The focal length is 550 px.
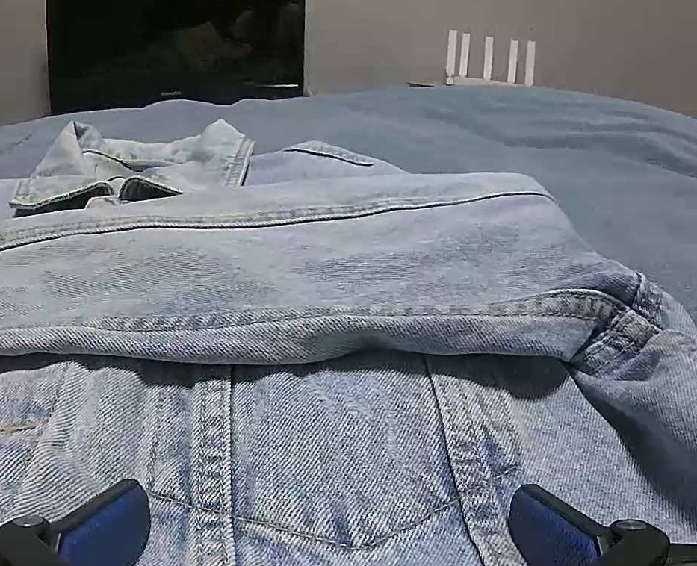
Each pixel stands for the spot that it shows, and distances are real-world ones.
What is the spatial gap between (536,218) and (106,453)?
24.1 centimetres

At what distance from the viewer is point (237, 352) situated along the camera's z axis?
202 millimetres

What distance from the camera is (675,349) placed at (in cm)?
18.1

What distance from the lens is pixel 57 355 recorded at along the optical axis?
19.3 centimetres

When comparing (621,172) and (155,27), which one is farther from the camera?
(155,27)

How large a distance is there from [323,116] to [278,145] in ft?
0.53

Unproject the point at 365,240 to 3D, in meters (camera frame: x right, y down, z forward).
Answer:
(0.009, -0.021, 0.282)

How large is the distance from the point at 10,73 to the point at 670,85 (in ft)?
7.63

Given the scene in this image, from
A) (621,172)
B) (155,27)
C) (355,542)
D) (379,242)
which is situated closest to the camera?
(355,542)

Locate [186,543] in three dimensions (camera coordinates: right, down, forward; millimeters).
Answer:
(-40, 63, 124)

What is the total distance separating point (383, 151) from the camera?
530 mm

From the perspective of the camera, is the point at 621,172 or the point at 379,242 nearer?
the point at 379,242

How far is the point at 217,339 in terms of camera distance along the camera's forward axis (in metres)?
0.21

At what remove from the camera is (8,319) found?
212mm

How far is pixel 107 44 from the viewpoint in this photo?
149.7 cm

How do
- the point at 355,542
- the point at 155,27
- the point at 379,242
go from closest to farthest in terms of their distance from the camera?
the point at 355,542 → the point at 379,242 → the point at 155,27

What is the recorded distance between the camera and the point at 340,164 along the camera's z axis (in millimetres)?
421

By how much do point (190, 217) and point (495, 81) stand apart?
65.56 inches

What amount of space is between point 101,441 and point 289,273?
0.12 meters

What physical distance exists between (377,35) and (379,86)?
173 millimetres

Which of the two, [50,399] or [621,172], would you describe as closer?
[50,399]

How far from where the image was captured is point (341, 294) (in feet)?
0.77

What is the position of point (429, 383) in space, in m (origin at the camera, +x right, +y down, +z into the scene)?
(0.029, 0.036, 0.199)
